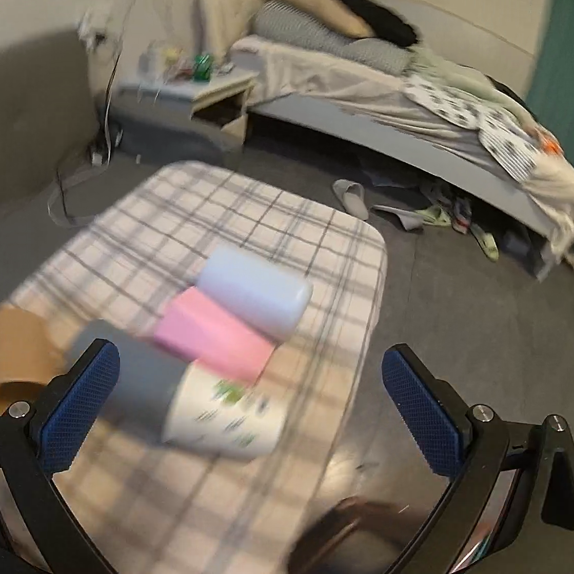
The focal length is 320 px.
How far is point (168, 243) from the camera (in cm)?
41.0
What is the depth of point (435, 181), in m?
1.518
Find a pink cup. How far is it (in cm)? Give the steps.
Pixel: (196, 329)
Edge pixels: (166, 309), (263, 367)
Span in the image = √((263 − 166)² + (367 − 309)²) = 113 px
True span ≈ 9.7 cm
Distance = focal length × true span / span in the image = 320 × 9.7 / 113 = 27.5 cm
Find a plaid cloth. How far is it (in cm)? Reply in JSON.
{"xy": [159, 510], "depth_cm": 18.8}
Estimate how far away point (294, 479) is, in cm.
22.0
